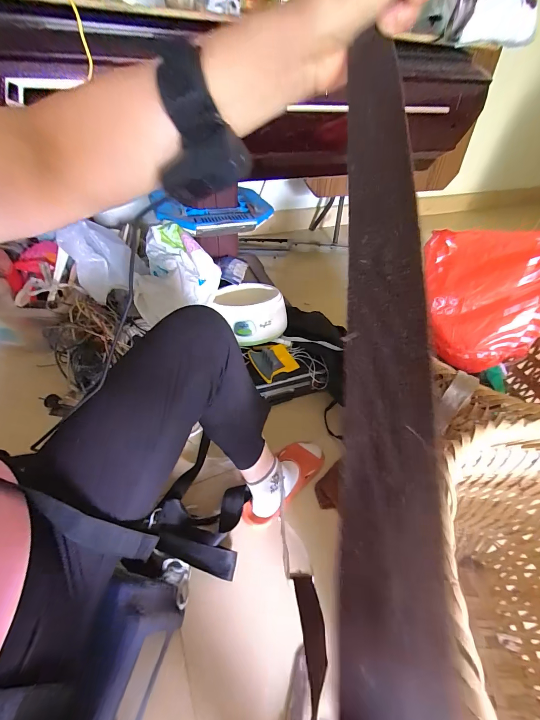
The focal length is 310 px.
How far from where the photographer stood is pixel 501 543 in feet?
1.940

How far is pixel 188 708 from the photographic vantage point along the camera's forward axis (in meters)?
0.506

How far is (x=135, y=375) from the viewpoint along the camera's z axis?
0.465 metres

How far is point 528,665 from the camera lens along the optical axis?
529 millimetres

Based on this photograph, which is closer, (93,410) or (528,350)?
(93,410)

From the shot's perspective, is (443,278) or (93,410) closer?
(93,410)

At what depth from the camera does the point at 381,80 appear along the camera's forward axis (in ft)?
1.566

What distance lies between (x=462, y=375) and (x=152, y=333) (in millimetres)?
505

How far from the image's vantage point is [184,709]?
19.91 inches

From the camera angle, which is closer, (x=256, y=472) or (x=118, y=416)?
(x=118, y=416)

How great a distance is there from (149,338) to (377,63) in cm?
50.7

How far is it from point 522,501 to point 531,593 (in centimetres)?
19.0

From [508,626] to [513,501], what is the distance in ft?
0.813

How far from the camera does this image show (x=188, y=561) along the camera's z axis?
605 millimetres

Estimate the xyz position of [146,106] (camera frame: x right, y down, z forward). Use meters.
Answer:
(-0.093, -0.192, 0.235)

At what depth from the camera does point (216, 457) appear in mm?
777

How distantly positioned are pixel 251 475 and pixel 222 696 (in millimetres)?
346

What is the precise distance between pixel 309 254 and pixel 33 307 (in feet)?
3.768

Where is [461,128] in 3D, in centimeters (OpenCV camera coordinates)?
(38.7, -46.8, 62.5)

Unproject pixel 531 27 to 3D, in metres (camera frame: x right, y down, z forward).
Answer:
(0.485, -0.618, 0.575)

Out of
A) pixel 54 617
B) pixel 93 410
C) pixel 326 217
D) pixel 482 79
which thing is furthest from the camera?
pixel 326 217

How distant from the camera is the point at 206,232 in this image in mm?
893

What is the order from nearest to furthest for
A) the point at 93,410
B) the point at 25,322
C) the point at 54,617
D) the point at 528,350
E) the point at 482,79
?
the point at 54,617 < the point at 93,410 < the point at 482,79 < the point at 528,350 < the point at 25,322
